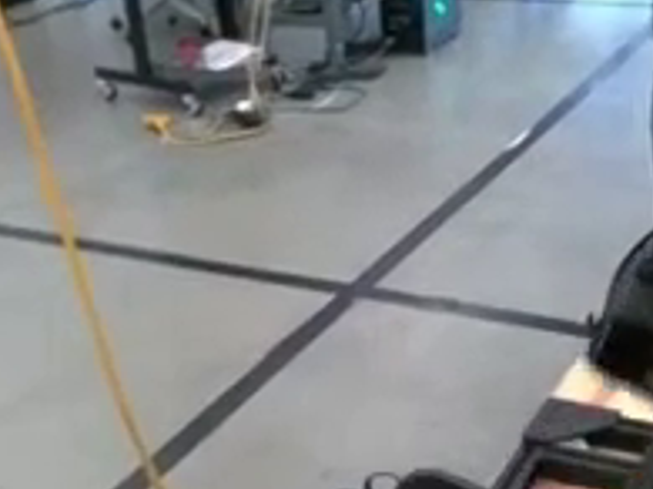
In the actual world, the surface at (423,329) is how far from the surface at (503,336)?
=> about 21 cm
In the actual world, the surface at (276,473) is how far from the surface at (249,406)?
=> about 28 cm
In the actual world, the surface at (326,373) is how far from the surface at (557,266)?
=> about 82 cm
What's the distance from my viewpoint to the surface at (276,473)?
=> about 227 cm
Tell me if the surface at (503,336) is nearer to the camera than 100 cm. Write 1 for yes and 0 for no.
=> 0
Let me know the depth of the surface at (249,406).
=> about 252 cm
